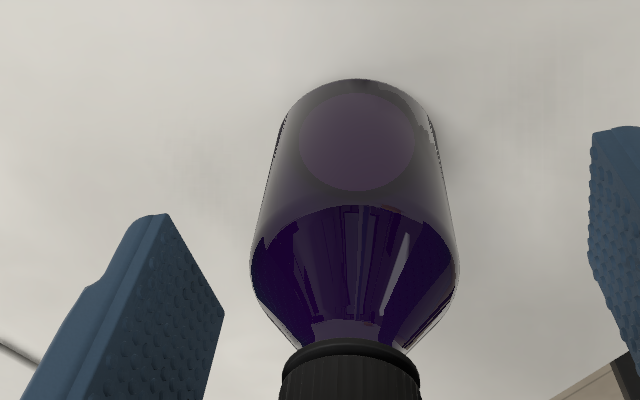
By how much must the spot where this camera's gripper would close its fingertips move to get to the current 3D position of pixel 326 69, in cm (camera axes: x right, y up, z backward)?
(-1.2, 4.5, -2.0)

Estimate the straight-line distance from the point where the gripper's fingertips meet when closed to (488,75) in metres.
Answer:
0.057

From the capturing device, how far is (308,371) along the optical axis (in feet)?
0.301

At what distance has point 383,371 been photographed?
0.090m

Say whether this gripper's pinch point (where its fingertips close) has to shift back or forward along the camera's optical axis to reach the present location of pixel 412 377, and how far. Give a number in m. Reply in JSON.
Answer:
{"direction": "back", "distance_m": 0.033}

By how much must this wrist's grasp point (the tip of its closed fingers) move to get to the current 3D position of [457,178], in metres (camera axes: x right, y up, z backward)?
(0.029, 0.016, -0.041)

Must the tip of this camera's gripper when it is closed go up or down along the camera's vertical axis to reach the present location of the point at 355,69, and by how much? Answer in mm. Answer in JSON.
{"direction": "up", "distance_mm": 45}

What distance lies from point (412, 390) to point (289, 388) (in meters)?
0.021

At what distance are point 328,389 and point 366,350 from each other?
1.0 cm

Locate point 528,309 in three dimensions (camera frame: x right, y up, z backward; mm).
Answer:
(80, -42, -207)

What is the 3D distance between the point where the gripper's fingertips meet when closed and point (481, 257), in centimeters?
7.6

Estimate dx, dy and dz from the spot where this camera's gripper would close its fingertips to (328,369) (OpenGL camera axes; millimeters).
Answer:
(-13, -20, 40)

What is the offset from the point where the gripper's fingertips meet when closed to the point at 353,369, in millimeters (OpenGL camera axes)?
(-9, -19, 41)

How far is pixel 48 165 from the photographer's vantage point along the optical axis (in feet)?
0.585

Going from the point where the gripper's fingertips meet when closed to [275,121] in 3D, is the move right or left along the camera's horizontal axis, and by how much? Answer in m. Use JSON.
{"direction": "left", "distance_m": 0.028}

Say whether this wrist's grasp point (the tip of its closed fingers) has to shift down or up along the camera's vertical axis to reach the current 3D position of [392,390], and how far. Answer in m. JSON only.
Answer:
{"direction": "down", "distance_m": 0.022}

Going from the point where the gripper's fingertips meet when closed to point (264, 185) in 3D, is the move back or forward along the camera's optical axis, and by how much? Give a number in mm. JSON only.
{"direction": "forward", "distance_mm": 47}

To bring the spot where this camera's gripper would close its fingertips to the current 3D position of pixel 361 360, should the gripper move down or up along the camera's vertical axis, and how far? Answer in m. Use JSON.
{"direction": "down", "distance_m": 0.018}

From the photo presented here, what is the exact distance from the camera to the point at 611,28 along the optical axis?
5.45 inches
